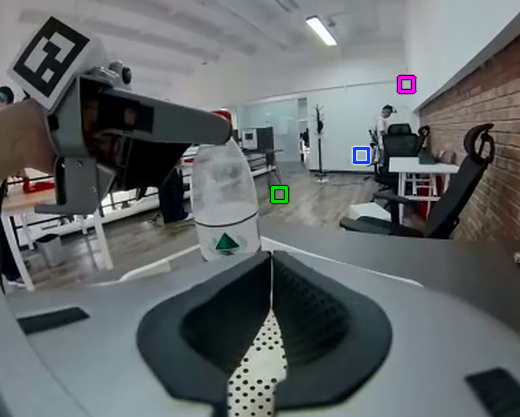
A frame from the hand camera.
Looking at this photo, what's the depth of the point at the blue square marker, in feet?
14.1 feet
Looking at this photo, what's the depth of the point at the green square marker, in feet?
12.3 feet
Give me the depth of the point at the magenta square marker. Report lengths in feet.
10.6 feet
